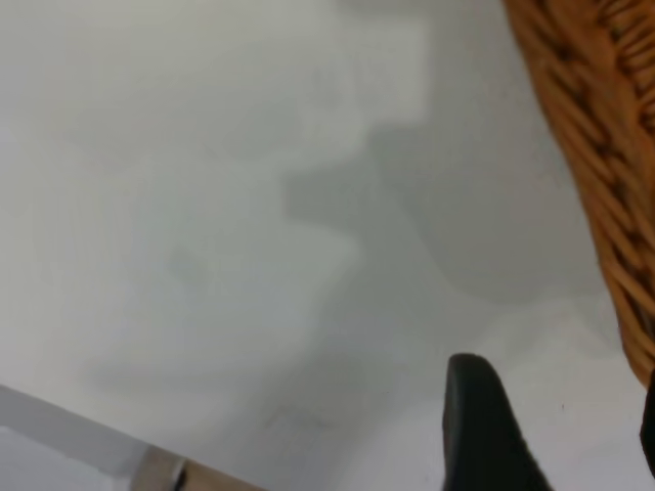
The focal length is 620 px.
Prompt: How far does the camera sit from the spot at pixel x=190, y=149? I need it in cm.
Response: ~27.1 cm

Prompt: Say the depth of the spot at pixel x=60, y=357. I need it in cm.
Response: ~31.5 cm

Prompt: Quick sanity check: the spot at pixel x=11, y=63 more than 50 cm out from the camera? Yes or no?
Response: No

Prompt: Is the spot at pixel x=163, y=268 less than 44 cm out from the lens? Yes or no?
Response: Yes

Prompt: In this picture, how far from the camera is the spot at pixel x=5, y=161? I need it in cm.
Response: ~28.8 cm

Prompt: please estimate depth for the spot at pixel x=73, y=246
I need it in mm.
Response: ~295 mm

